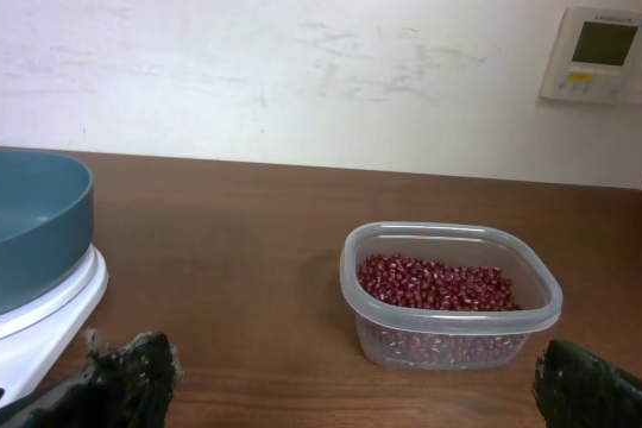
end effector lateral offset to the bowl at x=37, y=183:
283 mm to the left
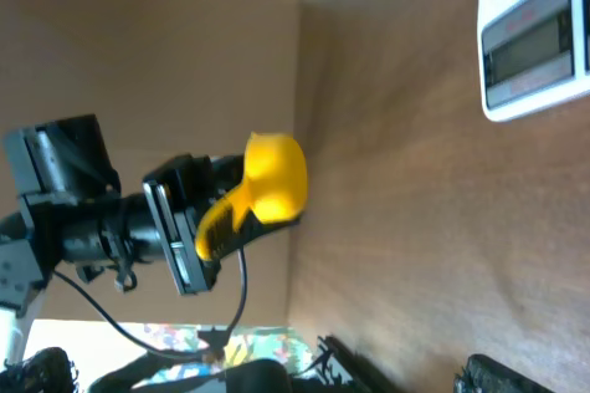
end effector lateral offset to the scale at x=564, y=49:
157 mm to the right
